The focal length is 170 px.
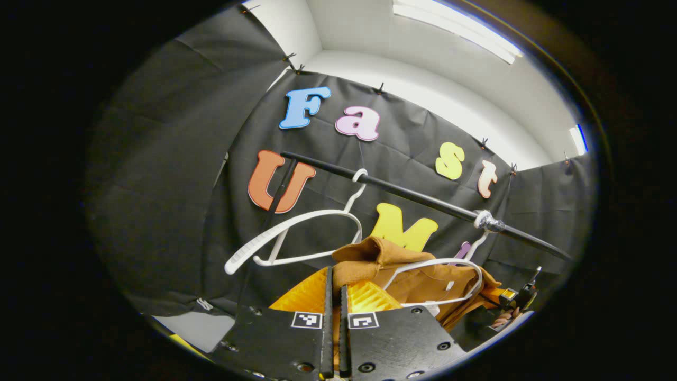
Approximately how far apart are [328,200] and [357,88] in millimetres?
744

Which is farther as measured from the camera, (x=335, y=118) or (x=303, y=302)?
(x=335, y=118)

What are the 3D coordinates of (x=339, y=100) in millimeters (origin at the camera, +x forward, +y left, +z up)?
(779, -15, 565)

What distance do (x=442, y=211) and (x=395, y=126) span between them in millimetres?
693

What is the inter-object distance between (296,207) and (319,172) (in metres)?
0.194

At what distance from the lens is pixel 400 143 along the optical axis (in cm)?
72.9

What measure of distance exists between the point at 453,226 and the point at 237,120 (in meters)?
1.166

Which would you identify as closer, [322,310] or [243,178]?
[322,310]

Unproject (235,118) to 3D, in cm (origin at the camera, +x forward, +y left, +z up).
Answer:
(62.2, 48.3, 40.5)

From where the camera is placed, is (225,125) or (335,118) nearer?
(225,125)

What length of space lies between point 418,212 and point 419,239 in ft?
0.425

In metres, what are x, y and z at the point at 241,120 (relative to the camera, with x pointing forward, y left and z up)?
(0.654, 0.464, 0.405)

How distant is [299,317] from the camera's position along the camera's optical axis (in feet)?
0.200

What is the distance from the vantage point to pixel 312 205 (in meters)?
0.686

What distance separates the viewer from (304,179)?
695 millimetres

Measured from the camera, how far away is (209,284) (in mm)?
659

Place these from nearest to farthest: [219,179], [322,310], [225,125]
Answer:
[322,310], [225,125], [219,179]

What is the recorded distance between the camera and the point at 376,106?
773 mm

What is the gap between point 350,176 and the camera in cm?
28.6

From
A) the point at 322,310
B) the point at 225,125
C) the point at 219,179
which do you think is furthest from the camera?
the point at 219,179

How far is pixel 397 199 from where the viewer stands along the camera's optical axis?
0.668 metres

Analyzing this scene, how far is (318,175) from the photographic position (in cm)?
70.6

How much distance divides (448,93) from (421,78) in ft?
1.113
